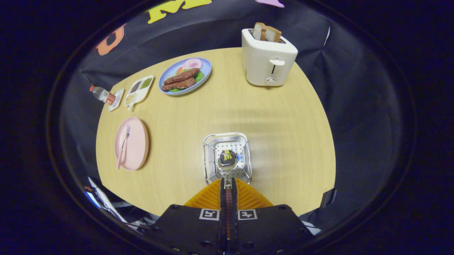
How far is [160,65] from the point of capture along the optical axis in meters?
0.413

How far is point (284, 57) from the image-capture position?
0.623 ft

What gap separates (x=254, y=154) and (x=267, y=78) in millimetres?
238

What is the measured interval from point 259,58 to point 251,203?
29.9 centimetres

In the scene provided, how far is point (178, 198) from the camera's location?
235 millimetres

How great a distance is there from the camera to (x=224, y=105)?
0.319 metres

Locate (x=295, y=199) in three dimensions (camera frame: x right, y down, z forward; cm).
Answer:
(18.1, 22.3, 21.6)

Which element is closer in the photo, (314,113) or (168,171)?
(168,171)

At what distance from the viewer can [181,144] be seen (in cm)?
28.7

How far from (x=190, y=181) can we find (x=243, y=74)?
40.8 centimetres

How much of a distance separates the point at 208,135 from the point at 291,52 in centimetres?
32.0

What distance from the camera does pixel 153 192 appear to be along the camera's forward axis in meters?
0.239

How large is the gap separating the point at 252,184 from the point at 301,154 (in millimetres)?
163

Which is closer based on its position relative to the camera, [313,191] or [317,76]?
[313,191]

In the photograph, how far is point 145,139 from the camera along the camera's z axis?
0.871 feet

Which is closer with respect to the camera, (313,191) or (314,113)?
(313,191)

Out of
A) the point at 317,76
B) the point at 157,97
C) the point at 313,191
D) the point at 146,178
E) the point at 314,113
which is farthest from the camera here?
the point at 317,76

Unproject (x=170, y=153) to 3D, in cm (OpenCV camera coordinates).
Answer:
(-16.5, 7.5, 28.0)

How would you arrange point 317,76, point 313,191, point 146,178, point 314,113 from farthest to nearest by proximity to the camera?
point 317,76 > point 314,113 > point 146,178 > point 313,191

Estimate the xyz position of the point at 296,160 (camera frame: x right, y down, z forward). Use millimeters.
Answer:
(180, 94, 259)

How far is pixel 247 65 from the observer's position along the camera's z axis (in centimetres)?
26.0

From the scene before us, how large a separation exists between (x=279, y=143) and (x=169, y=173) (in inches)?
12.16

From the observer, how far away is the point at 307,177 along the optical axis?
23.8 centimetres
